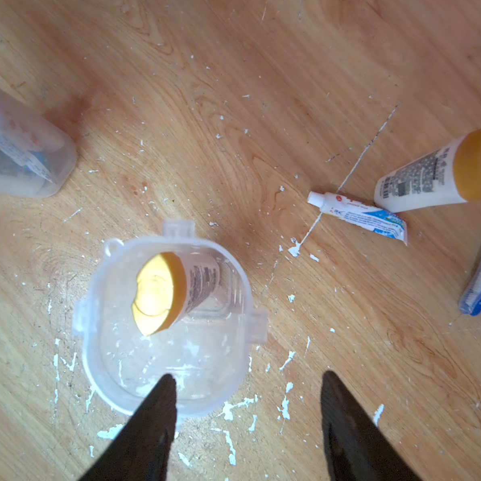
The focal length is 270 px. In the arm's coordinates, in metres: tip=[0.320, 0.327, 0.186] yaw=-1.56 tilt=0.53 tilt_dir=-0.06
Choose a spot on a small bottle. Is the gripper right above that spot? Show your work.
Small bottle: pixel (463, 173)
Spot straight below the gripper: (243, 301)
Gap right in the picture ≈ 0.132 m
Gap up in the picture ≈ 0.091 m
Picture right, in the arm's axes = (cos(yaw), sin(yaw)) = (cos(-1.56), sin(-1.56)) = (0.011, -1.000)
Picture up, in the arm's axes = (-sin(yaw), cos(yaw)) = (1.000, 0.011)
Move = gap right × picture right + gap up × picture up = 0.132 × (0.011, -1.000) + 0.091 × (1.000, 0.011) = (0.092, -0.131) m
Target = tip + move = (0.320, 0.327) + (0.092, -0.131) = (0.412, 0.196) m
Distance to move = √(0.092² + (-0.131)²) = 0.160 m
Lined up (within 0.02 m)? 0.160 ≥ 0.02, so no
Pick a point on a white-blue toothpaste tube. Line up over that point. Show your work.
White-blue toothpaste tube: pixel (372, 218)
Spot straight below the gripper: (243, 301)
Gap right in the picture ≈ 0.120 m
Gap up in the picture ≈ 0.075 m
Picture right, in the arm's axes = (cos(yaw), sin(yaw)) = (cos(-1.56), sin(-1.56)) = (0.011, -1.000)
Picture up, in the arm's axes = (-sin(yaw), cos(yaw)) = (1.000, 0.011)
Move = gap right × picture right + gap up × picture up = 0.120 × (0.011, -1.000) + 0.075 × (1.000, 0.011) = (0.076, -0.119) m
Target = tip + move = (0.320, 0.327) + (0.076, -0.119) = (0.396, 0.208) m
Distance to move = √(0.076² + (-0.119)²) = 0.141 m
Lined up to begin with (within 0.02 m)? 0.141 ≥ 0.02, so no
